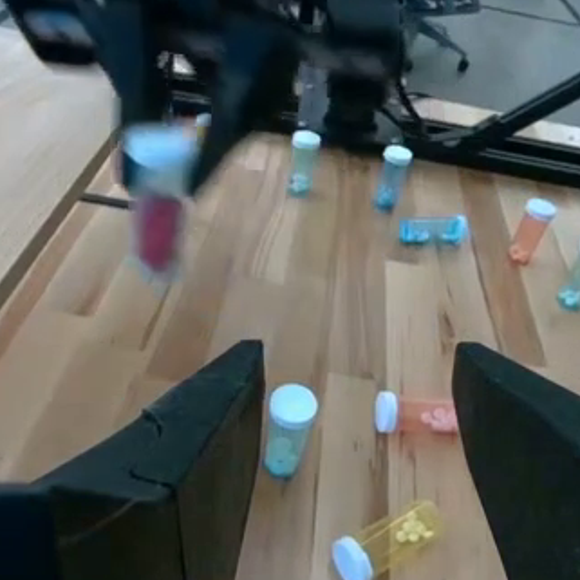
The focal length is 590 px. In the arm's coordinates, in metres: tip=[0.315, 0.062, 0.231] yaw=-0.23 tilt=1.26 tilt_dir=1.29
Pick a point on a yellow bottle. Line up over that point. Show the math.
Yellow bottle: pixel (391, 541)
Spot straight below the gripper: below the picture
Offset right in the picture ≈ 0.069 m
Offset up in the picture ≈ 0.093 m
Picture right, in the arm's axes = (cos(yaw), sin(yaw)) = (cos(-0.23), sin(-0.23)) = (0.974, -0.228)
Picture up, in the arm's axes = (-sin(yaw), cos(yaw)) = (0.228, 0.974)
Move = offset right * picture right + offset up * picture up = 0.069 * (0.974, -0.228) + 0.093 * (0.228, 0.974) = (0.088, 0.075) m
Target = tip + move = (0.315, 0.062) + (0.088, 0.075) = (0.403, 0.137) m
Length of the move = sqrt(0.088^2 + 0.075^2) = 0.116 m
Lined up already (within 0.02 m)? 0.116 >= 0.02, so no
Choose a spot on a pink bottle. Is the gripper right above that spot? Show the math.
Pink bottle: pixel (414, 416)
Spot straight below the gripper: below the picture
Offset right in the picture ≈ 0.094 m
Offset up in the picture ≈ 0.183 m
Picture right, in the arm's axes = (cos(yaw), sin(yaw)) = (cos(-0.23), sin(-0.23)) = (0.974, -0.228)
Picture up, in the arm's axes = (-sin(yaw), cos(yaw)) = (0.228, 0.974)
Move = offset right * picture right + offset up * picture up = 0.094 * (0.974, -0.228) + 0.183 * (0.228, 0.974) = (0.133, 0.157) m
Target = tip + move = (0.315, 0.062) + (0.133, 0.157) = (0.448, 0.219) m
Length of the move = sqrt(0.133^2 + 0.157^2) = 0.206 m
Lined up (within 0.02 m)? 0.206 >= 0.02, so no
